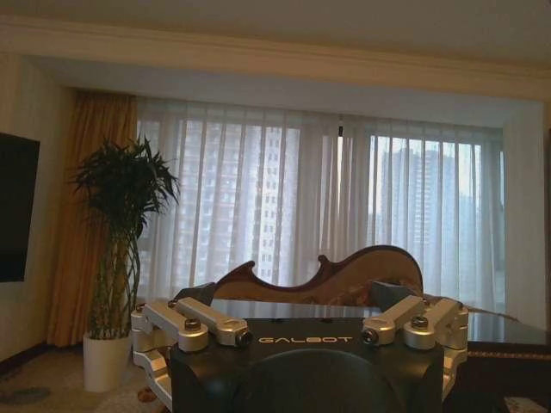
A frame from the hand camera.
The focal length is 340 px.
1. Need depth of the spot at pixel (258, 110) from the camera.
10.9 feet
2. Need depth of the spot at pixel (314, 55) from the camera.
8.0 feet
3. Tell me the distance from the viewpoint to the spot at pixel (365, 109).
9.8 feet
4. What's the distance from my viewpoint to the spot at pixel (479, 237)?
11.2 feet
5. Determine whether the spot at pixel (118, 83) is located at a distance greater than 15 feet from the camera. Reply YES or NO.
NO
